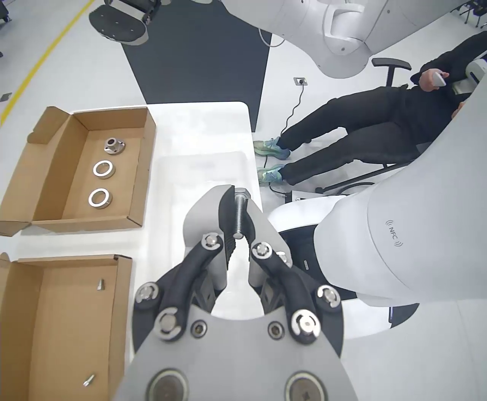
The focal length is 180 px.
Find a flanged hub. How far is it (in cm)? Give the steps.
Location: (113, 146)
Opposite edges: (105, 144), (124, 148)
Size in the image = sqrt((124 - 105)**2 + (148 - 144)**2) = 19 px
Actual size ~ 4.9 cm
Distance = focal length * actual size / size in the image = 180 * 4.9 / 19 = 46.4 cm
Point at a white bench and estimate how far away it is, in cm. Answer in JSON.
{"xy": [198, 125], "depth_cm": 54.9}
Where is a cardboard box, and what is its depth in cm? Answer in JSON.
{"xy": [57, 322], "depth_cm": 33.5}
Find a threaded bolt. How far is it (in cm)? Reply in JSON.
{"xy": [239, 218], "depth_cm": 12.4}
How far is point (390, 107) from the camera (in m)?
0.87
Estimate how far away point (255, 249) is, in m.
0.09
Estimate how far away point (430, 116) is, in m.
0.70
